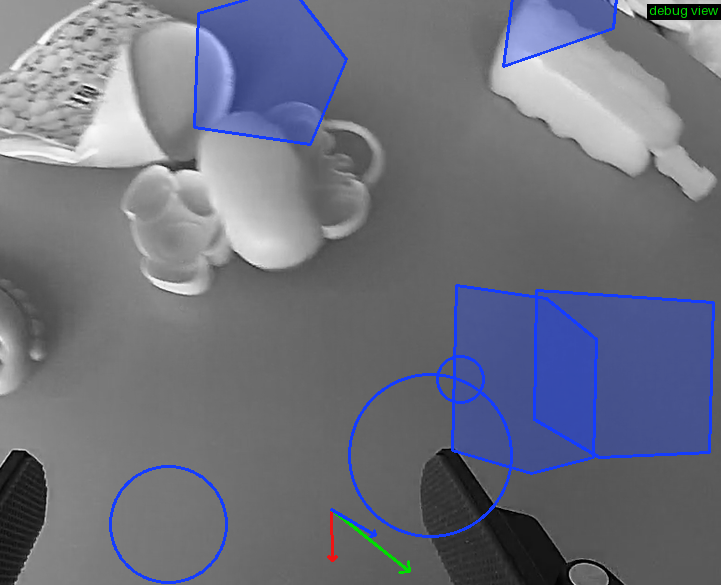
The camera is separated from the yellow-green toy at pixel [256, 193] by 160 mm.
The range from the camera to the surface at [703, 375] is 203 mm.
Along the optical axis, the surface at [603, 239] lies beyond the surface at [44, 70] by 36 mm.
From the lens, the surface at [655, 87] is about 217 mm away.
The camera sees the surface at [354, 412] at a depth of 164 mm.
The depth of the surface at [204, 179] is 167 mm.
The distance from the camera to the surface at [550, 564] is 82 mm.
